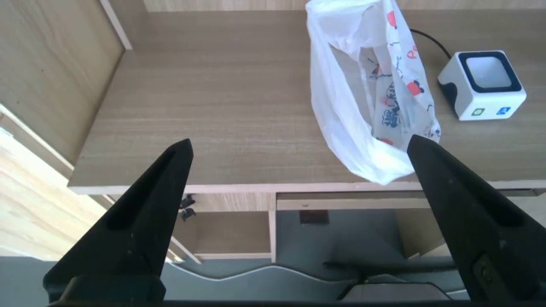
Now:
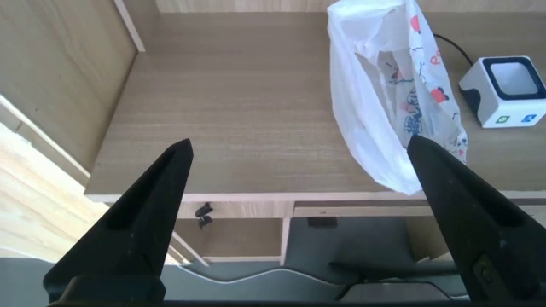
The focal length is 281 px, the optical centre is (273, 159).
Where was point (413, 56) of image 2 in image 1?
[390, 51]
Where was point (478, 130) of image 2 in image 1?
[454, 123]
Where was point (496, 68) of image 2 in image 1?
[471, 62]
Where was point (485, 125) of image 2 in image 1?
[461, 118]
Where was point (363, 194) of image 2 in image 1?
[340, 184]
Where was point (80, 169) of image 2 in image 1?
[64, 162]
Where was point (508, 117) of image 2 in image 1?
[483, 109]
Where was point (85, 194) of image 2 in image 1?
[69, 186]
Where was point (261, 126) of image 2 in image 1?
[243, 120]
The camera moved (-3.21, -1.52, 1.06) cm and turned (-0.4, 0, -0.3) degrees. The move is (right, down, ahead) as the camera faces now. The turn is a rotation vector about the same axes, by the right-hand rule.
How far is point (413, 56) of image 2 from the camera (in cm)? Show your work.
In image 1: (390, 51)
Lens distortion: small
Without the rotation = (390, 51) rotated by (0.4, 0, 0.3) degrees = (391, 49)
Shift in x = 391 - 413 = -22 px
Pixels from centre = 391 - 273 = 118 px
Depth = (focal length * move right - pixels from centre * move ahead) / shift = (281 * (-3.21) - 118 * 1.06) / (-22) = (-902.01 - 125.08) / (-22) = -1027.09 / (-22) = 46.7 cm
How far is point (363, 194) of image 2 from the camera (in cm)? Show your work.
In image 1: (340, 184)
Lens distortion: small
Without the rotation = (340, 184) rotated by (0.4, 0, 0.3) degrees = (340, 182)
Shift in x = 340 - 363 = -23 px
Pixels from centre = 340 - 273 = 67 px
Depth = (focal length * move right - pixels from centre * move ahead) / shift = (281 * (-3.21) - 67 * 1.06) / (-23) = (-902.01 - 71.02) / (-23) = -973.03 / (-23) = 42.3 cm
